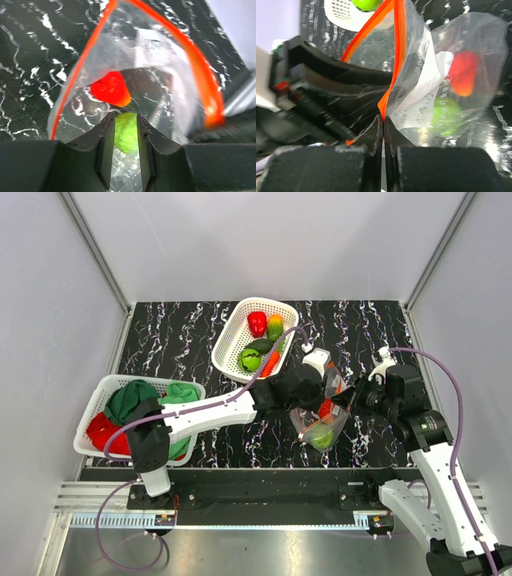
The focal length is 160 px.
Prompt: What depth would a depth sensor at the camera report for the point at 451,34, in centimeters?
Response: Looks like 28.9 cm.

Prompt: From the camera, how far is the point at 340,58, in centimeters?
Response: Approximately 54.6 cm.

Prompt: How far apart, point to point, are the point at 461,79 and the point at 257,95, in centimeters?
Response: About 28.1 cm, straight-line.

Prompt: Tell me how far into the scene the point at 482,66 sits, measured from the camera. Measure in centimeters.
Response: That's 26.5 cm.

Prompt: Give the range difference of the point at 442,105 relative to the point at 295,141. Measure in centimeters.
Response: Around 13.4 cm deeper.

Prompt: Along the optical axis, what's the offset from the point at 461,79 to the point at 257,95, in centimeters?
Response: Something like -17.3 cm.

